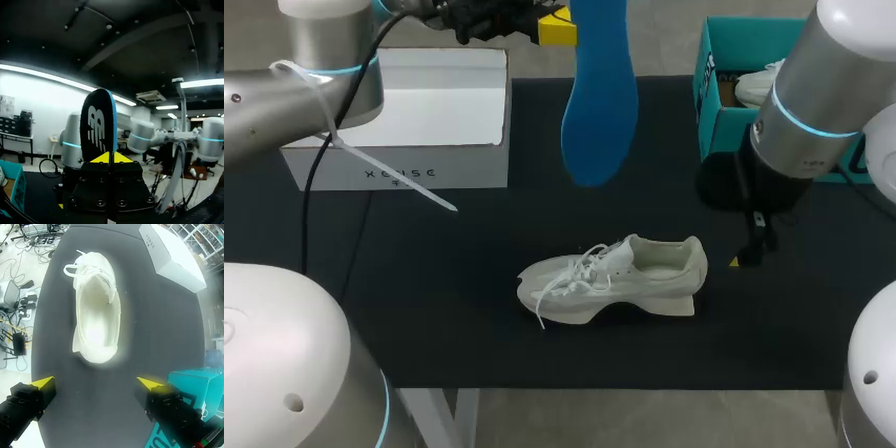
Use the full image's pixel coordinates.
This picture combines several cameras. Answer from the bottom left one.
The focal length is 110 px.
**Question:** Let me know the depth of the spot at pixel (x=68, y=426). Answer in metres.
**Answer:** About 0.216 metres from the camera.

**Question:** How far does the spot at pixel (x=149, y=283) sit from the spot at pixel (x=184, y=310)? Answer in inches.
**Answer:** Roughly 7.6 inches.

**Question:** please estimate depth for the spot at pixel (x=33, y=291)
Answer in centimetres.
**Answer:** The spot at pixel (x=33, y=291) sits about 77.5 centimetres away.

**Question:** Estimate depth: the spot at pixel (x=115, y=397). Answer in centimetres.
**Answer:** It's about 26.5 centimetres away.

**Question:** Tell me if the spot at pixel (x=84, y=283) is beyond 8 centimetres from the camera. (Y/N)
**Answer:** Y.

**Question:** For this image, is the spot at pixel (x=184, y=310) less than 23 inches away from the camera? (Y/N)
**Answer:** Y.

